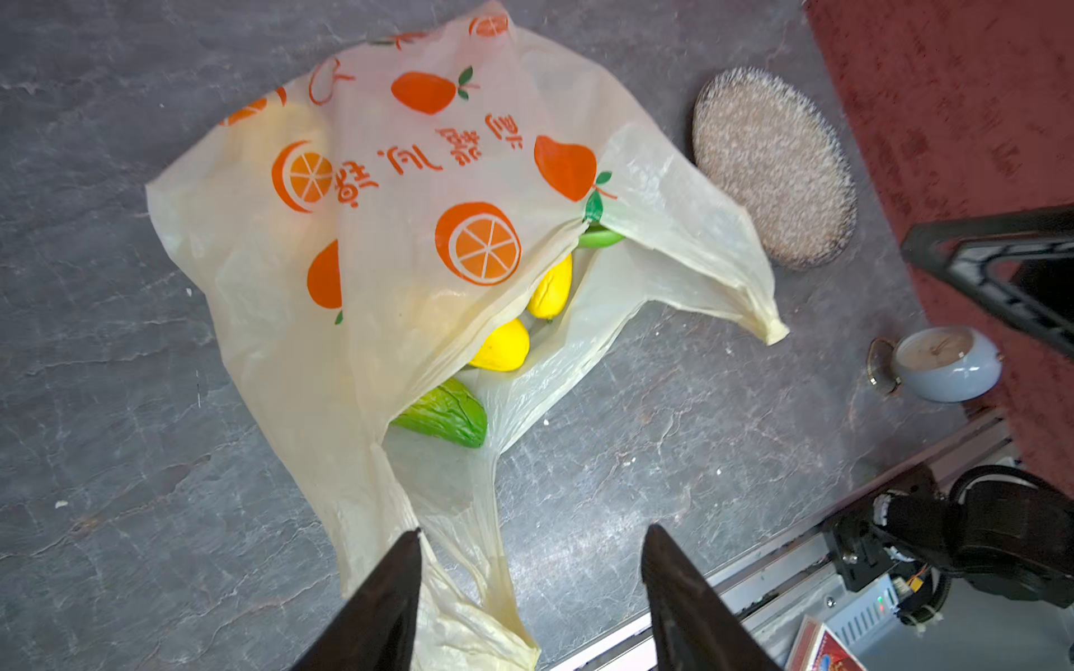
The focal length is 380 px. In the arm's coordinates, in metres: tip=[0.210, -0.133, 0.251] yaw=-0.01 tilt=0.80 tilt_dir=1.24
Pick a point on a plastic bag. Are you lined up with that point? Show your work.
Plastic bag: pixel (438, 141)
Where the gripper would land if lowered vertically: (447, 481)
Offset right in the image ≈ -0.027 m
Offset up in the image ≈ 0.202 m
Image right, in the arm's axes = (cos(yaw), sin(yaw)) = (cos(-0.01), sin(-0.01)) = (1.000, -0.010)
Image up, in the arm's axes = (-sin(yaw), cos(yaw)) = (0.010, 1.000)
Move = offset right × image right + offset up × image up = -0.027 × (1.000, -0.010) + 0.202 × (0.010, 1.000) = (-0.025, 0.202) m
Goal = tip + move = (0.210, -0.133) + (-0.025, 0.202) = (0.185, 0.069) m
Distance to move = √((-0.025)² + 0.202²) = 0.204 m
Lined up (within 0.02 m)? 0.204 ≥ 0.02, so no
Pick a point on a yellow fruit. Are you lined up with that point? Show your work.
Yellow fruit: pixel (501, 355)
Where the gripper would land if lowered vertically: (447, 481)
Offset right in the image ≈ 0.035 m
Offset up in the image ≈ 0.088 m
Image right, in the arm's axes = (cos(yaw), sin(yaw)) = (cos(-0.01), sin(-0.01)) = (1.000, -0.010)
Image up, in the arm's axes = (-sin(yaw), cos(yaw)) = (0.010, 1.000)
Move = offset right × image right + offset up × image up = 0.035 × (1.000, -0.010) + 0.088 × (0.010, 1.000) = (0.036, 0.088) m
Goal = tip + move = (0.210, -0.133) + (0.036, 0.088) = (0.246, -0.045) m
Distance to move = √(0.036² + 0.088²) = 0.095 m
Lined up (within 0.02 m)? 0.095 ≥ 0.02, so no
